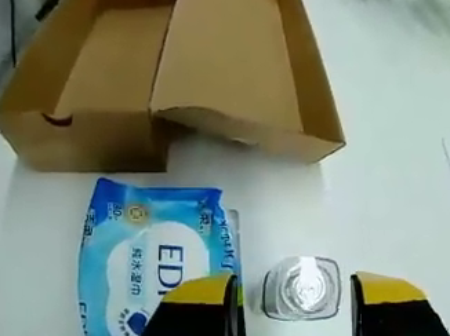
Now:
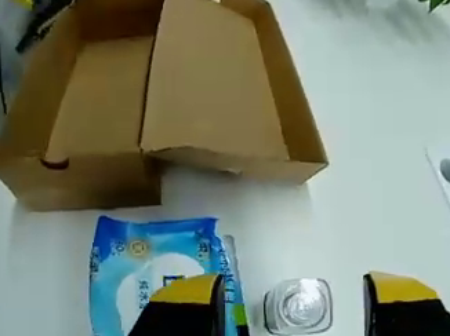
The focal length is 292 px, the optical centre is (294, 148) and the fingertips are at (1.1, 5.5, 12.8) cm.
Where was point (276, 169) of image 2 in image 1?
[289, 144]
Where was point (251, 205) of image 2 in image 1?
[260, 180]
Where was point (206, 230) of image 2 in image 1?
[209, 200]
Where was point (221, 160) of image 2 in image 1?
[231, 126]
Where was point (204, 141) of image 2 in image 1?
[217, 107]
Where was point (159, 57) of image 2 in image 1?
[176, 23]
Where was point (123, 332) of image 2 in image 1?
[110, 303]
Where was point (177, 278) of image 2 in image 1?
[173, 250]
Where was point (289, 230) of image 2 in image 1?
[297, 209]
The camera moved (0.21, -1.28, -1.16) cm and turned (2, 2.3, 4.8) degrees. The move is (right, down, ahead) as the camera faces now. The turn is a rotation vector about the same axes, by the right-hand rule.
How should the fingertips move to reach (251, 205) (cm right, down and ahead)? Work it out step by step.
In image 1: (260, 180)
Lens distortion: too large to triangulate
Estimated depth ≈ 27.4 cm
Right of the camera ≈ -4.0 cm
Down from the camera ≈ 5.5 cm
From the fingertips = (right, down, depth) − fingertips = (-4.0, 5.5, 27.4) − (1.1, 5.5, 12.8) = (-5.1, 0.0, 14.6) cm
If I closed now, would that point be between the fingertips? no
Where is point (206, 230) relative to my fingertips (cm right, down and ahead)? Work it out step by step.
In image 1: (209, 200)
Lens distortion: too large to triangulate
Estimated depth ≈ 21.4 cm
Right of the camera ≈ -6.8 cm
Down from the camera ≈ 6.4 cm
From the fingertips = (right, down, depth) − fingertips = (-6.8, 6.4, 21.4) − (1.1, 5.5, 12.8) = (-7.9, 0.9, 8.6) cm
If I closed now, would that point be between the fingertips? no
